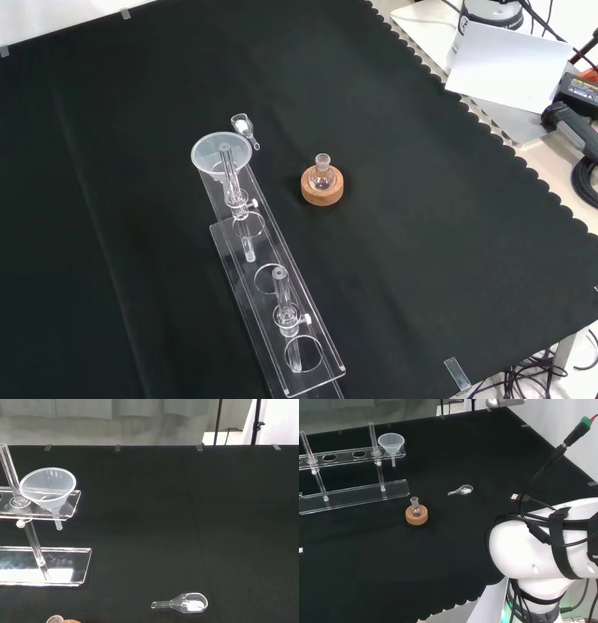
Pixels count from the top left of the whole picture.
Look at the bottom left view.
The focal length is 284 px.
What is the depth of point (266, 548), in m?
0.674
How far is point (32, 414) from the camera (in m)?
1.114
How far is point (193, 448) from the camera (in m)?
1.046
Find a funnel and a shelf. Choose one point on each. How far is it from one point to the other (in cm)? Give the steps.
Funnel: at (47, 486), depth ≈ 51.2 cm
Shelf: at (70, 507), depth ≈ 49.9 cm
Gap across the image ≈ 5.8 cm
Depth gap = 51.2 - 49.9 = 1.3 cm
Distance = √(gap across the image² + depth gap²) = √(5.8² + 1.3²) = 5.9 cm
